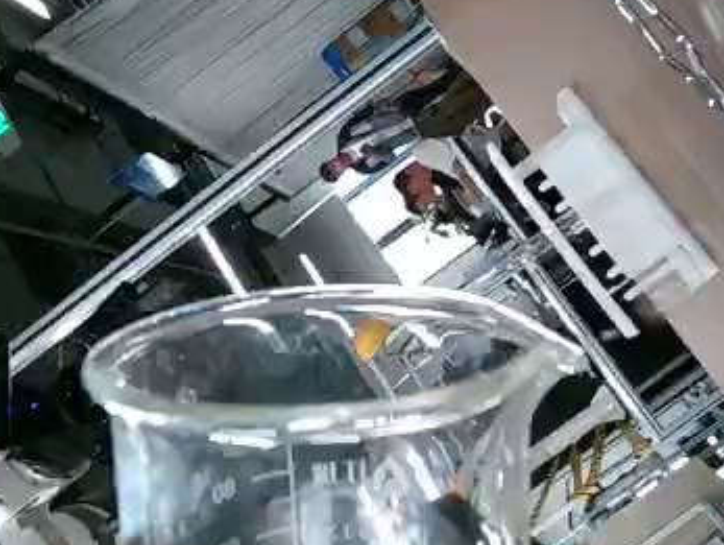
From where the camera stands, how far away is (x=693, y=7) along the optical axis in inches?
15.04

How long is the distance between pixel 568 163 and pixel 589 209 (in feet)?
0.16

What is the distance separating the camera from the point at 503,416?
0.342 feet

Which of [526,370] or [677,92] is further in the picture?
[677,92]

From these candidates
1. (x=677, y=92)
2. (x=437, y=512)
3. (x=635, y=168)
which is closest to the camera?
(x=437, y=512)

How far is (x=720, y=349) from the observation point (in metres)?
0.95

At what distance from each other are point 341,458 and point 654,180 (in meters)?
0.66

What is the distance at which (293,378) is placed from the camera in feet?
0.47

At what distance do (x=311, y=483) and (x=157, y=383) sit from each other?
0.137 ft

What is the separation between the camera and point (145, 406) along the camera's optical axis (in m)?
0.10

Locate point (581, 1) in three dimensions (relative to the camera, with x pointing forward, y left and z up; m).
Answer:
(0.533, -0.151, 0.186)

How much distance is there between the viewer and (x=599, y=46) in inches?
22.41

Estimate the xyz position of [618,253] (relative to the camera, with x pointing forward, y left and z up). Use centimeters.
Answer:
(75.0, -24.2, 1.8)

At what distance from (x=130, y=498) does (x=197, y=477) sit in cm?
1.4

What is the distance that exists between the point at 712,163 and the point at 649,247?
0.719ft

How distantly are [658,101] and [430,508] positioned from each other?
1.626 feet

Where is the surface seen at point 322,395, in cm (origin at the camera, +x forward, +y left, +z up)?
(14.3, 0.7, -2.1)

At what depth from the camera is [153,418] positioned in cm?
10.2

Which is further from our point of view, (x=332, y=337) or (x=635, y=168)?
(x=635, y=168)

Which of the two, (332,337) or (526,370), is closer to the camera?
(526,370)

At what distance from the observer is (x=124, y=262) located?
4.606ft

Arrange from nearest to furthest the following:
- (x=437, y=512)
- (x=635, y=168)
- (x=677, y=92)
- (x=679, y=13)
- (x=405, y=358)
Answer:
(x=437, y=512)
(x=405, y=358)
(x=679, y=13)
(x=677, y=92)
(x=635, y=168)

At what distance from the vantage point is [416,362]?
0.14m
